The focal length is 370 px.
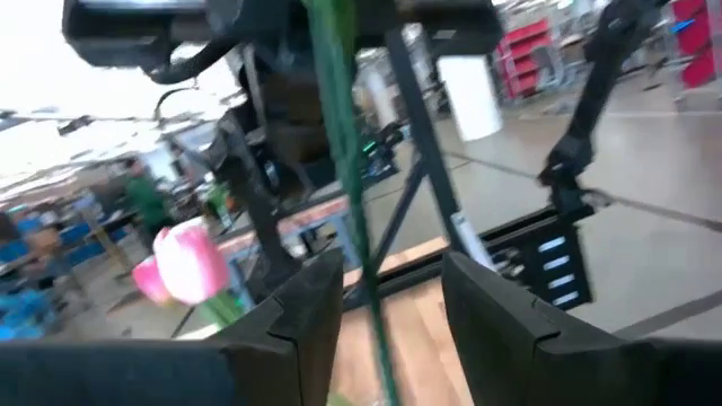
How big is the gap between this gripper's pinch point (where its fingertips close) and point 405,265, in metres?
0.719

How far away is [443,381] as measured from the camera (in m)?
0.482

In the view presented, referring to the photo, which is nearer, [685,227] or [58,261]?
[685,227]

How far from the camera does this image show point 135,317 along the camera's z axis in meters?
4.155

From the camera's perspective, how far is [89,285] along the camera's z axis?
17.237 ft

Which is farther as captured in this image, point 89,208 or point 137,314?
point 89,208

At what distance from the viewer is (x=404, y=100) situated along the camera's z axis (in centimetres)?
67.1

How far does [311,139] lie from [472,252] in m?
0.554

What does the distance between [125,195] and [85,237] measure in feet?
2.596

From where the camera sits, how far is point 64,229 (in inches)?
192.45

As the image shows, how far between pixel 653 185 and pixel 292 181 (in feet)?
11.632

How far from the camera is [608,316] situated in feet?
5.978

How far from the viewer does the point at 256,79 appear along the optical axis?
0.581ft

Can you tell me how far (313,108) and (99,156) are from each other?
19.063 feet

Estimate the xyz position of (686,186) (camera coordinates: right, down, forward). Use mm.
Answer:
(2407, -152, 2698)

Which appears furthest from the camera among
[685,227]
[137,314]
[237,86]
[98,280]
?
[98,280]

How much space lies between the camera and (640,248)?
7.346ft

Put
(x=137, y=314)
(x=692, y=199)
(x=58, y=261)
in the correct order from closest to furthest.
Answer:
(x=692, y=199)
(x=137, y=314)
(x=58, y=261)

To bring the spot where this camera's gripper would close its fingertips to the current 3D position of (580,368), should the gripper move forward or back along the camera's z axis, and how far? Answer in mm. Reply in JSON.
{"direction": "back", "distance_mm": 59}

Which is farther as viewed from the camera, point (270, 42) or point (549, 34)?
point (549, 34)

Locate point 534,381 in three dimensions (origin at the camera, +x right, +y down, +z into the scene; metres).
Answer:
(0.029, 0.029, 0.061)

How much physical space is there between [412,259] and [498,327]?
766mm

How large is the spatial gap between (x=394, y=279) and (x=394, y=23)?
665mm

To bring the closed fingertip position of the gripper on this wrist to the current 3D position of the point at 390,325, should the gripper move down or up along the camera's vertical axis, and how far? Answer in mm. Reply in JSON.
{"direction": "down", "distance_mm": 191}

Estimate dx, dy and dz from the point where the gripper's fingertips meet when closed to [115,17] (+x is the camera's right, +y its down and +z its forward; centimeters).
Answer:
(-10.5, -9.1, 2.9)

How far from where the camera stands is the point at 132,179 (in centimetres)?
502.9

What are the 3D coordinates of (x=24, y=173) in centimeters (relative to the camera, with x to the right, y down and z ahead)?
(-419.9, -42.0, 448.3)
